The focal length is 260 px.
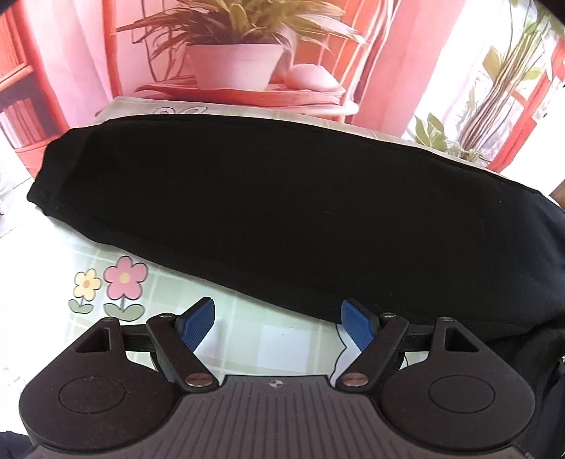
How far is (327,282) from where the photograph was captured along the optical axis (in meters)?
0.187

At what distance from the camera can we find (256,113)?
0.300 meters

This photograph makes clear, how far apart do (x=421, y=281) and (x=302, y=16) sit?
0.332 m

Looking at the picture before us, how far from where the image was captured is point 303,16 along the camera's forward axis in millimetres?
239

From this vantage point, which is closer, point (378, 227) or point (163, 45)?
point (378, 227)

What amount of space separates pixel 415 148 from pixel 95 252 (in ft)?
1.163

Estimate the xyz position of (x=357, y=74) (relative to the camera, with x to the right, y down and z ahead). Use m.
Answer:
(0.120, -0.244, 0.319)

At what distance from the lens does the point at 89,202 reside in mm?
198

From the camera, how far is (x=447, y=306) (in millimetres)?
178

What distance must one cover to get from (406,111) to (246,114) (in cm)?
27.6

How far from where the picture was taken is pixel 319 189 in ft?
0.756

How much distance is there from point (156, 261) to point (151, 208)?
4.9 centimetres

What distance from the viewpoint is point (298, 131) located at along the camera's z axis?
263 millimetres

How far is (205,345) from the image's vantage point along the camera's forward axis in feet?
0.541

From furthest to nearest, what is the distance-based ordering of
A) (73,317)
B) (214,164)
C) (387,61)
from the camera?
(387,61), (214,164), (73,317)

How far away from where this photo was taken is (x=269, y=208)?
21.6 centimetres

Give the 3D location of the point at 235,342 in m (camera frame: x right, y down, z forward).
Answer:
(-0.028, 0.071, 0.168)

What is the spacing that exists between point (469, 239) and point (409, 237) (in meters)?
0.080

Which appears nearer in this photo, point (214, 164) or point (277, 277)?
point (277, 277)

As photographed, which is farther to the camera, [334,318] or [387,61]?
[387,61]

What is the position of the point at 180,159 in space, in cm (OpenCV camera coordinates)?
(-9.2, -7.7, 23.0)

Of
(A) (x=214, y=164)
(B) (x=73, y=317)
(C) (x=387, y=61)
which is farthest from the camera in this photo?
(C) (x=387, y=61)

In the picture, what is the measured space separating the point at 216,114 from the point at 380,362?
0.999ft
